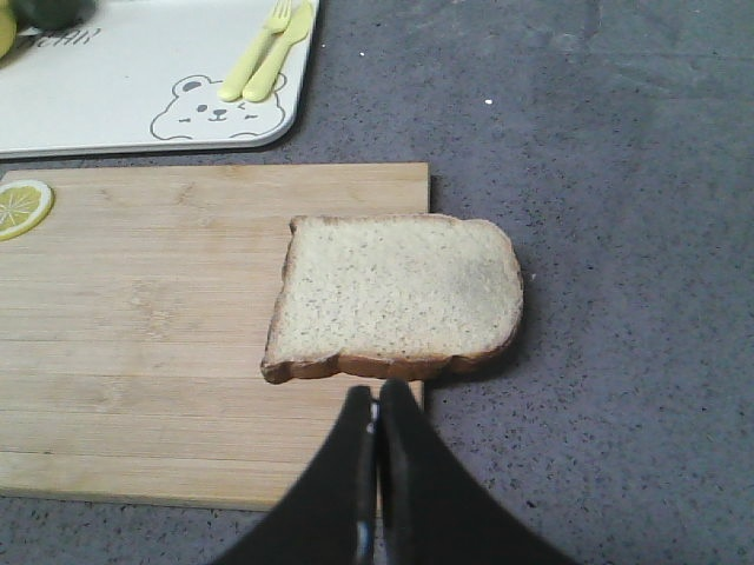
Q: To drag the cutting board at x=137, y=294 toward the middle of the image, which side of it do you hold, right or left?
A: Right
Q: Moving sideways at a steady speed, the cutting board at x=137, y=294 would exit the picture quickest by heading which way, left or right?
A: Left
